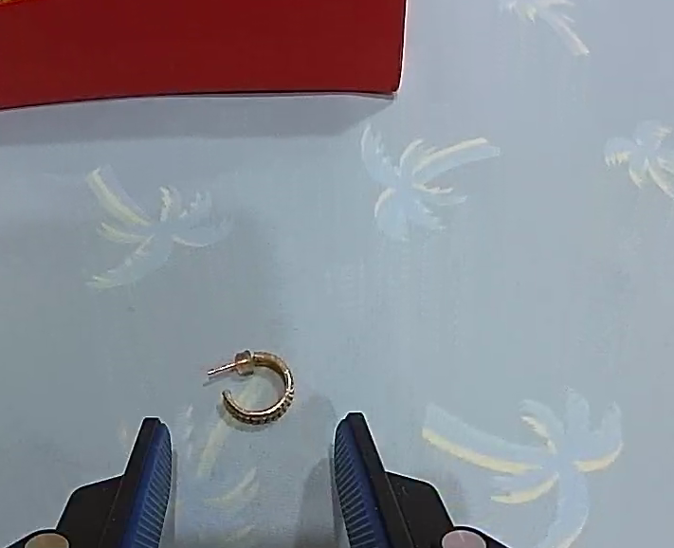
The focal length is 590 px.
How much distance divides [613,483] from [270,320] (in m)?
0.097

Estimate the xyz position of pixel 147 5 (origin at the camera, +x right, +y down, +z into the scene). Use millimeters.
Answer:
(-57, -86, 165)

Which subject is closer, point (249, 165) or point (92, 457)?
point (92, 457)

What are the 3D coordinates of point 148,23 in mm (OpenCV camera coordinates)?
(-58, -82, 171)

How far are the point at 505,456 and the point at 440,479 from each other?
0.017m

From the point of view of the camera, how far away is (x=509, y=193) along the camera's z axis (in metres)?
0.175

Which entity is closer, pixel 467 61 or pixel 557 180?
pixel 557 180

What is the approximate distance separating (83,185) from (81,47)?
50 millimetres

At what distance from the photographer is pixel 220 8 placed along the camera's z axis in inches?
6.59

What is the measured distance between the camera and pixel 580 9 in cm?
23.8

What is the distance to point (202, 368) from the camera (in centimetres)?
14.3

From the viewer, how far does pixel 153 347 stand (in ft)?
0.480

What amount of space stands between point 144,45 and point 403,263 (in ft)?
0.365

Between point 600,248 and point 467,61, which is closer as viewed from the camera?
point 600,248

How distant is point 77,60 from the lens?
18.2 cm

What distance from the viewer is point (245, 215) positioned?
17.0cm

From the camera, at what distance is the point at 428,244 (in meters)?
0.164

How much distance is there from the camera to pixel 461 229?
0.549 ft

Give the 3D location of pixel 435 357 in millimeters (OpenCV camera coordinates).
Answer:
(25, 21, 145)

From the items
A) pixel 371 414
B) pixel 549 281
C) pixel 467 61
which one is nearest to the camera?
pixel 371 414

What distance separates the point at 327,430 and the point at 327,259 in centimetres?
4.9

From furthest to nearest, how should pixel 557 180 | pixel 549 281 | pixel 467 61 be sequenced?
pixel 467 61 > pixel 557 180 > pixel 549 281

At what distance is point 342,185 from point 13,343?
0.351 feet
